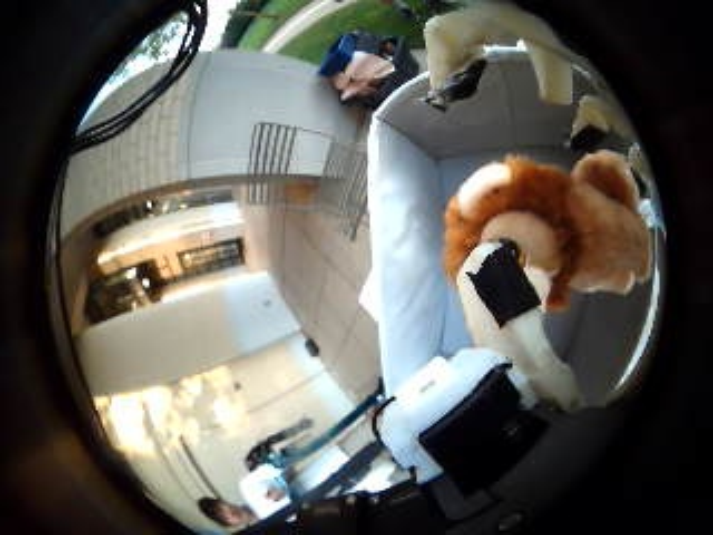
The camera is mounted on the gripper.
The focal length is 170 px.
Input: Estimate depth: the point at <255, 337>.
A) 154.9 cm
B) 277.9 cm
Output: B
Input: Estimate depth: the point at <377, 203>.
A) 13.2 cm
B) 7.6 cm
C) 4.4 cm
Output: A
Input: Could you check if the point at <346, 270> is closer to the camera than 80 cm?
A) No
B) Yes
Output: A
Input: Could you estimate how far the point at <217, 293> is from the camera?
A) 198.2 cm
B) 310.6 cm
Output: B
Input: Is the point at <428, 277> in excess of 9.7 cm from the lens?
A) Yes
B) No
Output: A
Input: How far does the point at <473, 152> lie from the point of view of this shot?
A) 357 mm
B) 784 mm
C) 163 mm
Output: C
